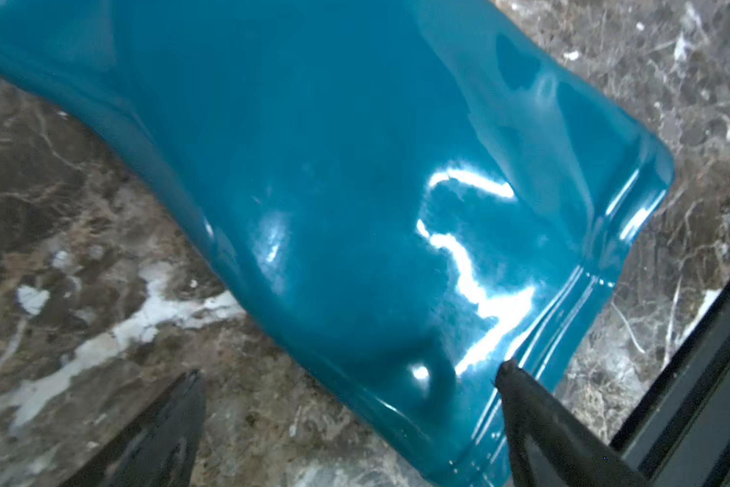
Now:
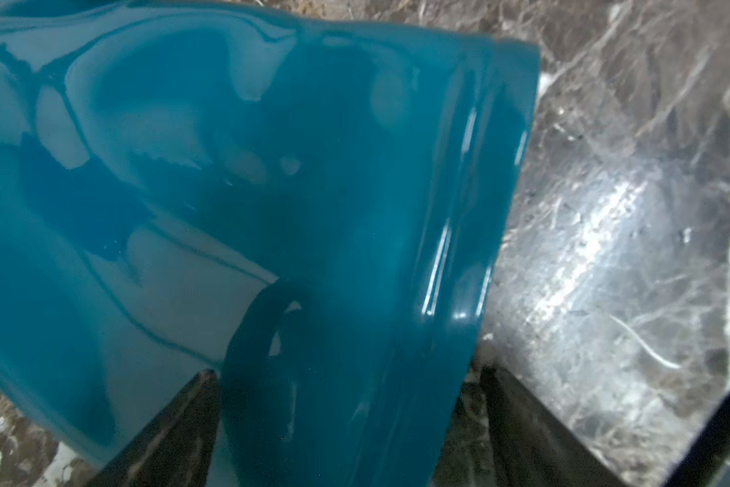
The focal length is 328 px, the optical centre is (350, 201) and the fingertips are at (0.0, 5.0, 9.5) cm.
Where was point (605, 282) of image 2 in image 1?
[621, 293]
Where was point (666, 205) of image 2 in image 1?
[654, 260]
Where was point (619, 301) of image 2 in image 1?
[625, 306]
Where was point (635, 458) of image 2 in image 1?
[616, 401]
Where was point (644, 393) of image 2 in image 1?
[627, 363]
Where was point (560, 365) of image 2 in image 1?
[591, 336]
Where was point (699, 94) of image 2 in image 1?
[676, 208]
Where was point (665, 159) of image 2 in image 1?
[658, 235]
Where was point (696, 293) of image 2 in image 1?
[658, 313]
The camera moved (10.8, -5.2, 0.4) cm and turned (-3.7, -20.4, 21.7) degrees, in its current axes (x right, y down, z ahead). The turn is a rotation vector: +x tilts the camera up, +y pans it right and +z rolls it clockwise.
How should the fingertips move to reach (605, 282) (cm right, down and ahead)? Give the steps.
Match in image 1: (621, 293)
Lens distortion: small
Without the rotation = (621, 293) rotated by (3.7, 20.4, -21.7) degrees = (936, 121)
Parallax in x = 936 - 605 = 331 px
Pixels from centre = 936 - 350 = 586 px
Depth = (focal length * move right - pixels from centre * move ahead) / parallax = (328 * 10.8 - 586 * 0.4) / 331 = (3542.4 - 234.4) / 331 = 3308 / 331 = 10.0 cm
Right of the camera ≈ 7.8 cm
Down from the camera ≈ 2.3 cm
From the fingertips = (right, down, depth) - fingertips = (7.8, 2.3, 10.0) - (0.0, 5.0, 9.5) = (7.8, -2.7, 0.5) cm
Between the fingers? no
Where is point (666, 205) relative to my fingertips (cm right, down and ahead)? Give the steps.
Match in image 1: (654, 260)
Lens distortion: small
Without the rotation = (654, 260) rotated by (3.7, 20.4, -21.7) degrees = (996, 47)
Parallax in x = 996 - 666 = 330 px
Pixels from centre = 996 - 350 = 646 px
Depth = (focal length * move right - pixels from centre * move ahead) / parallax = (328 * 10.8 - 646 * 0.4) / 330 = (3542.4 - 258.4) / 330 = 3284 / 330 = 10.0 cm
Right of the camera = (x - centre x) * depth / focal length = (666 - 350) * 10.0 / 328 = 9.6 cm
Down from the camera = (y - centre y) * depth / focal length = (205 - 201) * 10.0 / 328 = 0.1 cm
From the fingertips = (right, down, depth) - fingertips = (9.6, 0.1, 10.0) - (0.0, 5.0, 9.5) = (9.6, -4.9, 0.5) cm
Between the fingers? no
